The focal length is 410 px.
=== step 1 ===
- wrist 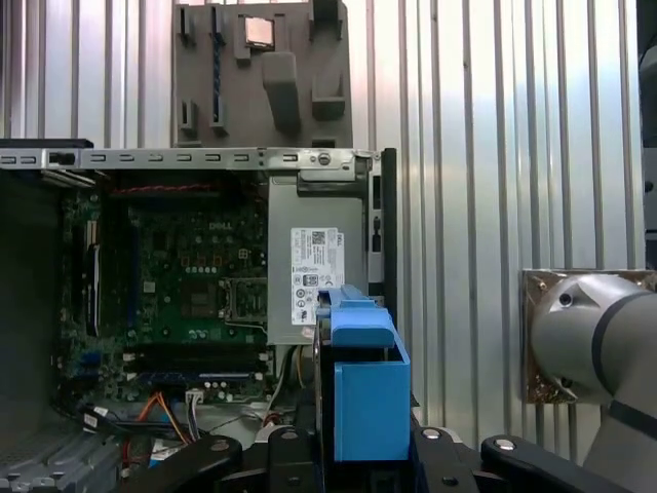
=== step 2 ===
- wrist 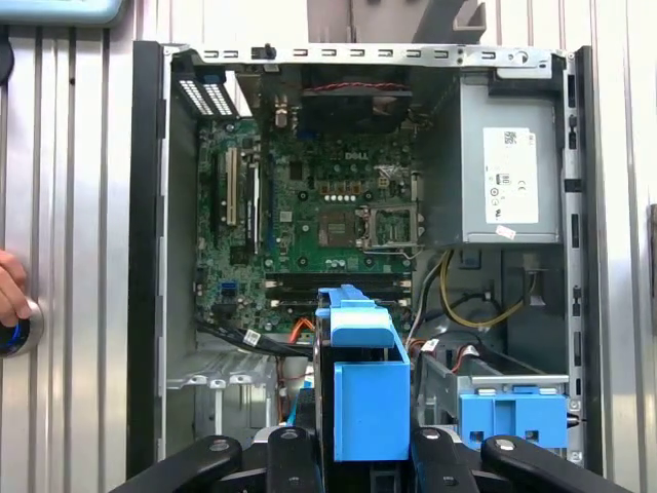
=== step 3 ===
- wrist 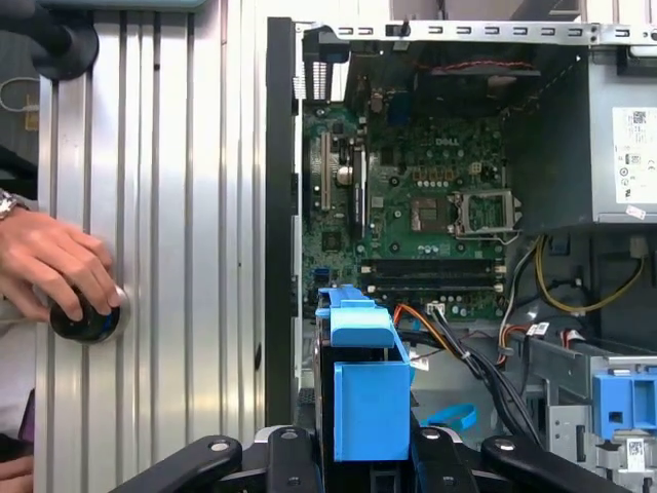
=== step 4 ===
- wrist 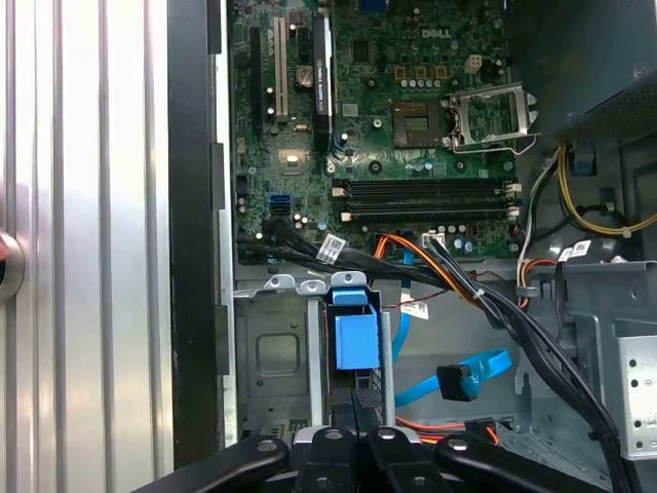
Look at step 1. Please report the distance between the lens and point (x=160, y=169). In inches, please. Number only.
12.4
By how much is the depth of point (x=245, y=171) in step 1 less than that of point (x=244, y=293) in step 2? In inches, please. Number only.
5.4
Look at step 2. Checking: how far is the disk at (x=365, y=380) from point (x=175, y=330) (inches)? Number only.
12.6
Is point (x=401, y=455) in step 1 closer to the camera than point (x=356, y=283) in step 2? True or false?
true
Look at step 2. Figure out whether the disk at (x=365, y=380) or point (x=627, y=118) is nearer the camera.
disk at (x=365, y=380)
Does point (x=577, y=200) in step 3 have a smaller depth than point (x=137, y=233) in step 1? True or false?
true
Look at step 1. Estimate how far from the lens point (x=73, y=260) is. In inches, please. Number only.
18.1
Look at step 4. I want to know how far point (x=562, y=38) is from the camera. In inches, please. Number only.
11.8
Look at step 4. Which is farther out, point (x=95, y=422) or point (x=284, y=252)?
point (x=95, y=422)
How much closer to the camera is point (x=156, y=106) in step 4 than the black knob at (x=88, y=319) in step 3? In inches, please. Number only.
2.2
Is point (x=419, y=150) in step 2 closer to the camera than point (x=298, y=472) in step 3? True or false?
false
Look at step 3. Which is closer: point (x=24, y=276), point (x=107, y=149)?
point (x=24, y=276)
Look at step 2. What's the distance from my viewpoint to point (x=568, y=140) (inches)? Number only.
12.6
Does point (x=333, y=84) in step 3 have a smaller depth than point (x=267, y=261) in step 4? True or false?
false
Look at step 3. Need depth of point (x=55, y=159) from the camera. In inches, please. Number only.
19.0
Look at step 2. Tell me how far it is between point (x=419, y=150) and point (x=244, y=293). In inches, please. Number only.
10.0
